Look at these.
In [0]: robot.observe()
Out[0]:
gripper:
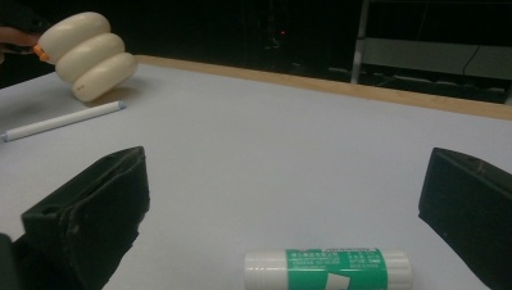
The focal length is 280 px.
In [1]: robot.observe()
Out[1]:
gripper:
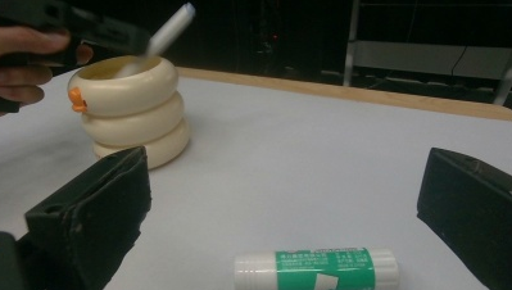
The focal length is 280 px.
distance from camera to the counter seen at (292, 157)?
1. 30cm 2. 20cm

1. 30cm

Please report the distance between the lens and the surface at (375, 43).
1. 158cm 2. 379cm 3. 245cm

1. 158cm

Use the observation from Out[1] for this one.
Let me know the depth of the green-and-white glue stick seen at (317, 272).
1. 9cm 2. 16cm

2. 16cm

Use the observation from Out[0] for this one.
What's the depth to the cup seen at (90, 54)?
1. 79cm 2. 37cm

2. 37cm

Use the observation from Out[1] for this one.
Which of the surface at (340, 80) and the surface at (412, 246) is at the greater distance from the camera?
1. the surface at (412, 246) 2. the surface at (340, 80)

2. the surface at (340, 80)

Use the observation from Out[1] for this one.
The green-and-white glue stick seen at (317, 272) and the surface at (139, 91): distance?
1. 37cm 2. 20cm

2. 20cm

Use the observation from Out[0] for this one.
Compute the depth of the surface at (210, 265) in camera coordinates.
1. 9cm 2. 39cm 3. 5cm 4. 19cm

4. 19cm

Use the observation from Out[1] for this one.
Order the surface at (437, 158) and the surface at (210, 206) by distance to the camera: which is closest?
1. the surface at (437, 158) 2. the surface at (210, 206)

1. the surface at (437, 158)

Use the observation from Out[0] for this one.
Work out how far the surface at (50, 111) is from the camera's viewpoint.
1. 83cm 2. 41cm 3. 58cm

2. 41cm

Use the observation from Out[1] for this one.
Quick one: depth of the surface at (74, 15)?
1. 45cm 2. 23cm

2. 23cm

